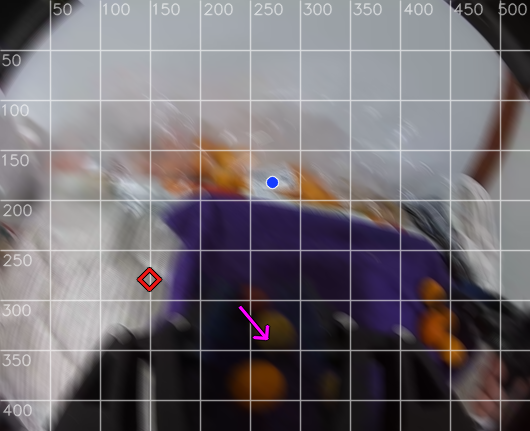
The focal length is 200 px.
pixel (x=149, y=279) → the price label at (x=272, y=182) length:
6.8in
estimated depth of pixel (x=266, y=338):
4.4in
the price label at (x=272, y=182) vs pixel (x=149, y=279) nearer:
pixel (x=149, y=279)
